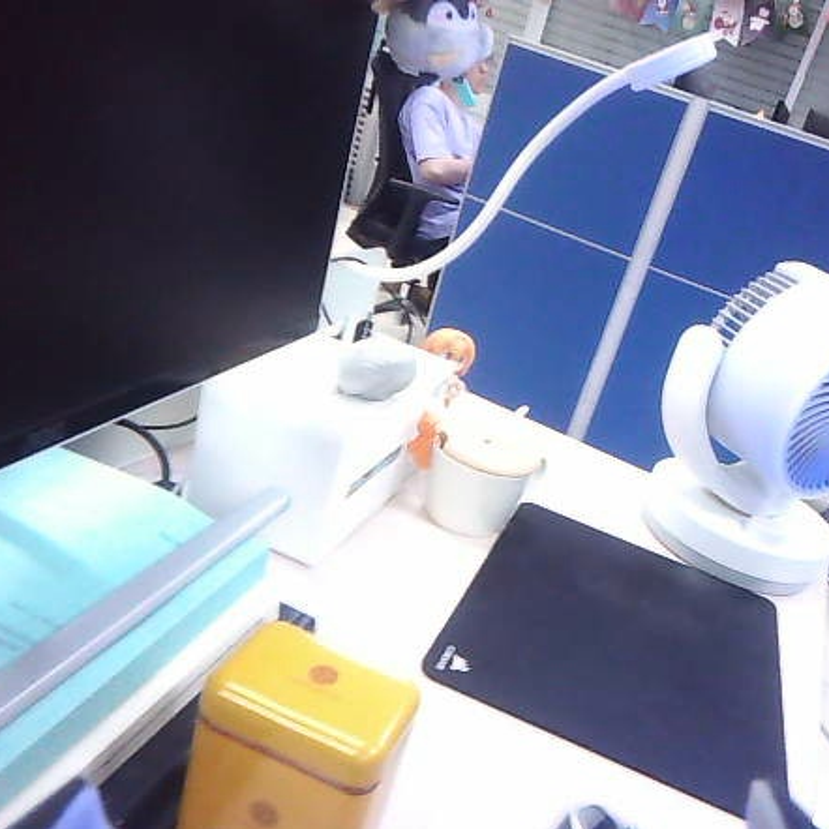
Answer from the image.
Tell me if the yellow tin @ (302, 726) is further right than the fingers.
no
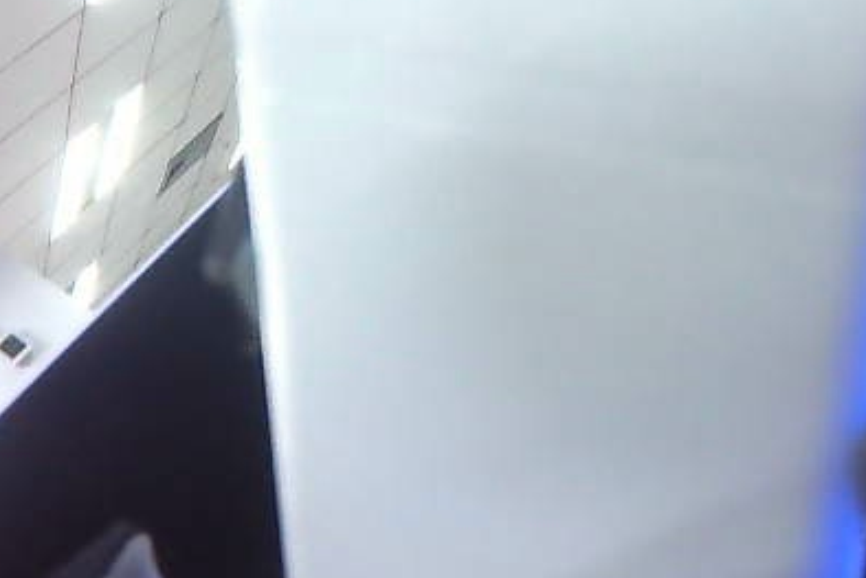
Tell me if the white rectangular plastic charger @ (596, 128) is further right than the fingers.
yes
